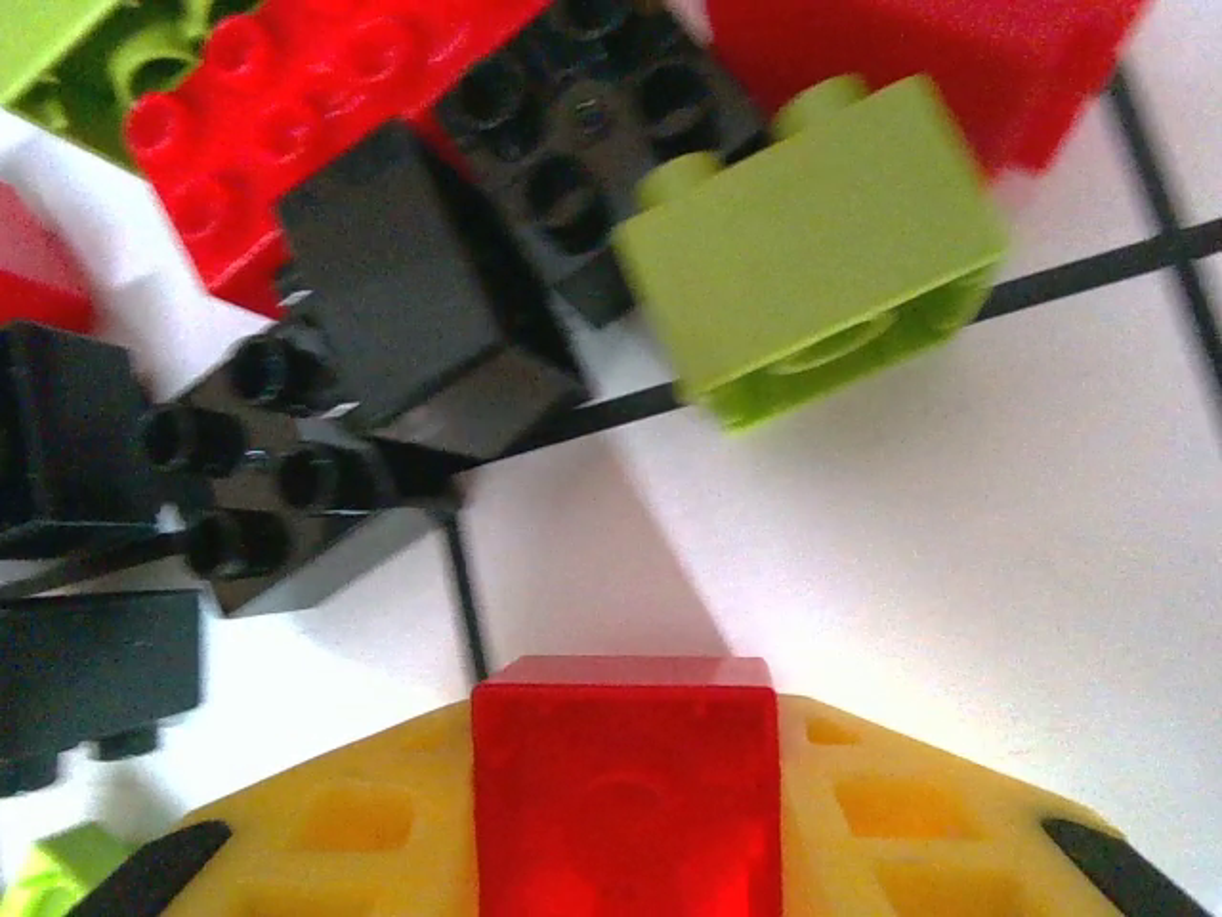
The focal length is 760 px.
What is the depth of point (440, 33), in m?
0.097
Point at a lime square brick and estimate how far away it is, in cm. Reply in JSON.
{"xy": [814, 237], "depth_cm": 7.0}
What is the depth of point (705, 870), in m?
0.069
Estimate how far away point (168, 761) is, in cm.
12.2
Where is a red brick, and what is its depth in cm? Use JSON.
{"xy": [625, 755], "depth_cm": 7.1}
